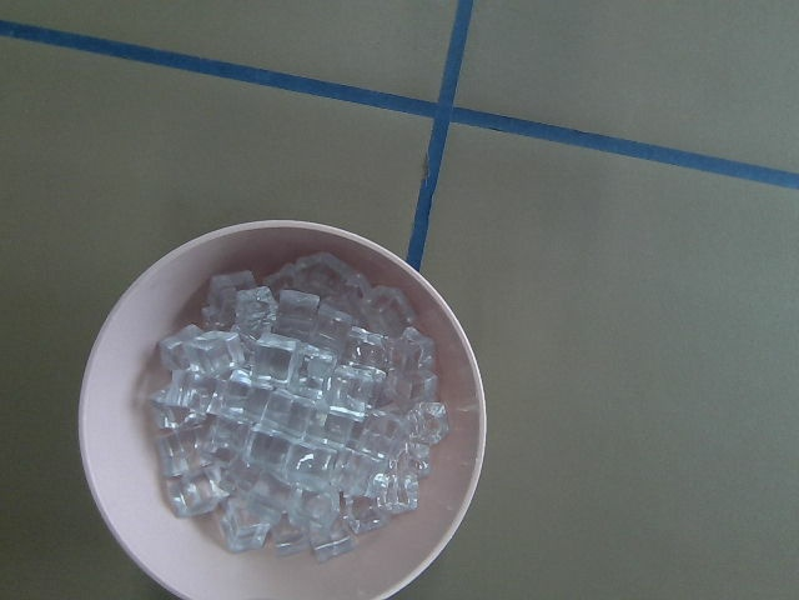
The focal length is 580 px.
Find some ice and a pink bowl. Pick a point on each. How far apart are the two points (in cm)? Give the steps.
Ice: at (195, 493), depth ≈ 33.3 cm
Pink bowl: at (181, 553), depth ≈ 31.2 cm
Difference in the image plane ≈ 2.6 cm
Depth difference = 33.3 - 31.2 = 2.1 cm
Total distance = √(difference in the image plane² + depth difference²) = √(2.6² + 2.1²) = 3.3 cm
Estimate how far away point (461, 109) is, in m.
0.379
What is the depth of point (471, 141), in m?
0.380
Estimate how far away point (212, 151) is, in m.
0.380
